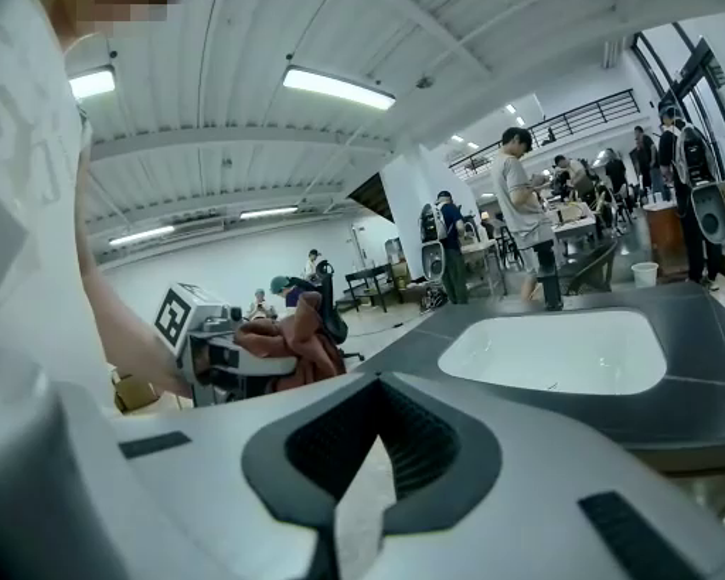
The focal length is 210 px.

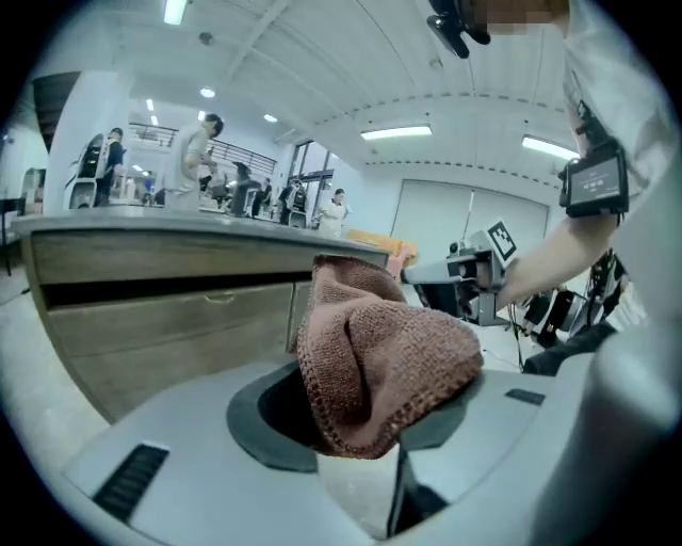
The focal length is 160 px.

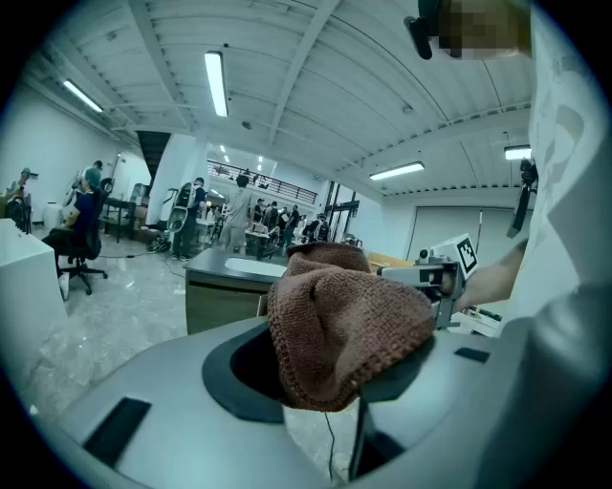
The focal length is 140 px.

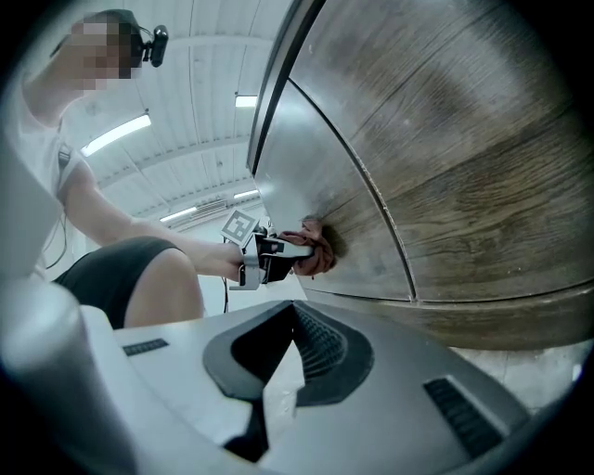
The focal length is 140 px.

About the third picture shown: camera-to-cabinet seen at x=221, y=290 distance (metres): 0.64
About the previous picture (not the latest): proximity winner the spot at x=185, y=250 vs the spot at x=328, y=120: spot at x=328, y=120
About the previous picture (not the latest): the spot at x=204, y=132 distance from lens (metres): 2.38
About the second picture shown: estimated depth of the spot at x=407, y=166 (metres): 3.53
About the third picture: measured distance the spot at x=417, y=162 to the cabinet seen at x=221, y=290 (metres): 2.88
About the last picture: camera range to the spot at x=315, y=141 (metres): 0.22
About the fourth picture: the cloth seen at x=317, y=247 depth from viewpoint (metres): 0.28
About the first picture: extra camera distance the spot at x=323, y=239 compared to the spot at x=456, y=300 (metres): 2.78
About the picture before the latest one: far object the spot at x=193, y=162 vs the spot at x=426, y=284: spot at x=193, y=162
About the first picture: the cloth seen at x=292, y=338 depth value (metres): 0.20
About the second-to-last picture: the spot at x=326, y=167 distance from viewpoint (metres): 3.56
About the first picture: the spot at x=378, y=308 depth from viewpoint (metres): 4.30
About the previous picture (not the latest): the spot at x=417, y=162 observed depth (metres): 1.81
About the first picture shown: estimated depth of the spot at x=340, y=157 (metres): 3.37
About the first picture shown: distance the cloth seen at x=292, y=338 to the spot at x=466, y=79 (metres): 3.38
